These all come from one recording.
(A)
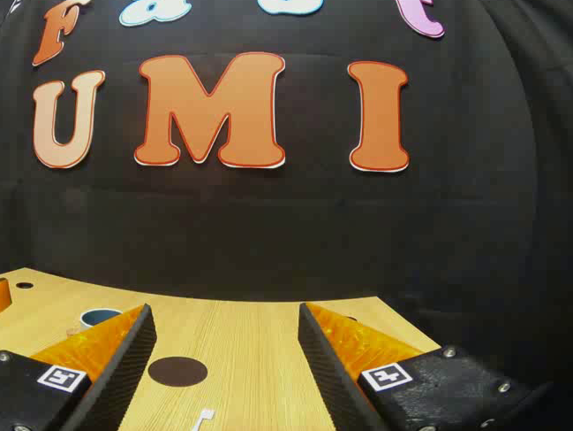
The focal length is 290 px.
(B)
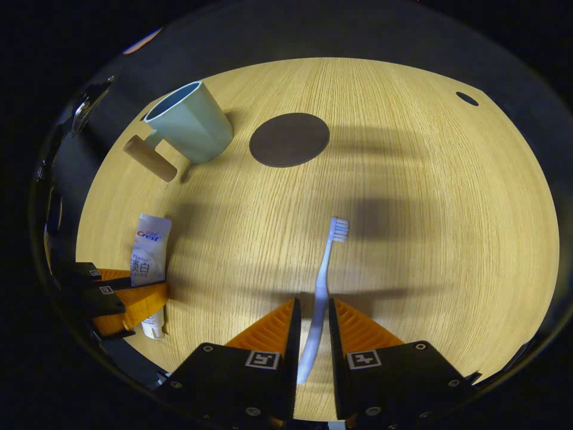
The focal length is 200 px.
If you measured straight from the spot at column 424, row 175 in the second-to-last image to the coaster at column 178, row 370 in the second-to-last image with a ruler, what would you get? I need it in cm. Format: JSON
{"value_cm": 65.5}
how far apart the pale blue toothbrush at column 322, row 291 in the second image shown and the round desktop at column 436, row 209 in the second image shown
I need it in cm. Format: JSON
{"value_cm": 12.7}
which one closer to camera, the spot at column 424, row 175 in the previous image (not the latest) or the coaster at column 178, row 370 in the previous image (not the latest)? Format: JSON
{"value": "coaster at column 178, row 370 in the previous image (not the latest)"}
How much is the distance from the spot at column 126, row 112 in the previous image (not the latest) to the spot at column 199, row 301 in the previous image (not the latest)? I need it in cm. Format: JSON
{"value_cm": 55.0}
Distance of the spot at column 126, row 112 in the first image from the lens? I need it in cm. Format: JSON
{"value_cm": 55.4}
